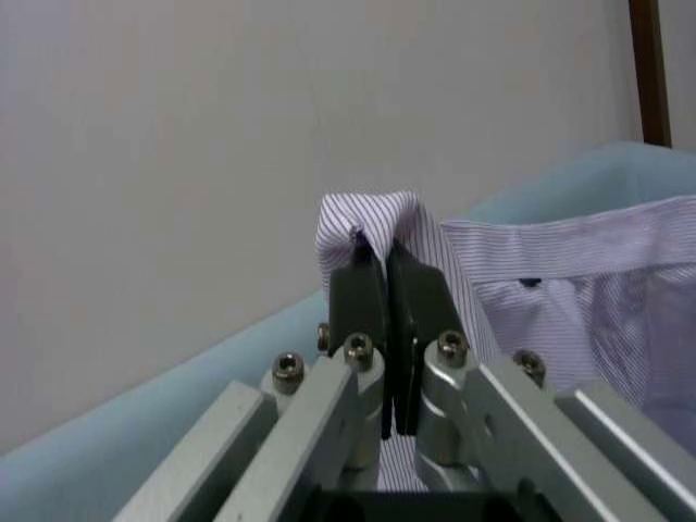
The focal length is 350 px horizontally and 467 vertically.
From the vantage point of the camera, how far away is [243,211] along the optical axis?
609 millimetres

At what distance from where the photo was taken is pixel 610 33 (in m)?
0.766

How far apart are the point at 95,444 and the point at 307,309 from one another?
364 mm

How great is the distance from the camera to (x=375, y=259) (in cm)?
13.6

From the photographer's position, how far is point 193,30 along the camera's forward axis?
0.578 meters

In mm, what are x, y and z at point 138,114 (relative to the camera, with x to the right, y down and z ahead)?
(-330, -180, 563)

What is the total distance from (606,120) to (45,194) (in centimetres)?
108.9

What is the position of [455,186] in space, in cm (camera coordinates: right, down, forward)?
(22.5, -11.6, 70.7)

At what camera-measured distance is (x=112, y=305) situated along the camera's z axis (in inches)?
22.39

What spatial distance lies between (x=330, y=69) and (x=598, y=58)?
0.606 m

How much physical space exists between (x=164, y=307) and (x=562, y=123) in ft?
2.756

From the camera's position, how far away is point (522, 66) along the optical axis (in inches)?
28.37

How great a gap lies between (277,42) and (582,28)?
65.3 centimetres

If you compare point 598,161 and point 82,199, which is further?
point 598,161

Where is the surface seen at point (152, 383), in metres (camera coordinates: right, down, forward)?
(-0.313, 0.148, 0.575)

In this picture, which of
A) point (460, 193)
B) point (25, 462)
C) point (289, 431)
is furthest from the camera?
point (460, 193)

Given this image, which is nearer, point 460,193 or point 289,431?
point 289,431

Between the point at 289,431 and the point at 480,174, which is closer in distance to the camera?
the point at 289,431

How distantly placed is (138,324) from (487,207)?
662 millimetres

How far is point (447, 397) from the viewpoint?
0.311ft

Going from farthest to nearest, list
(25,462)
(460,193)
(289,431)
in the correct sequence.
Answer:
(460,193), (25,462), (289,431)

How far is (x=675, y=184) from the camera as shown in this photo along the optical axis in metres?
0.683

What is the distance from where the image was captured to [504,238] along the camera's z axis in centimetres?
21.2
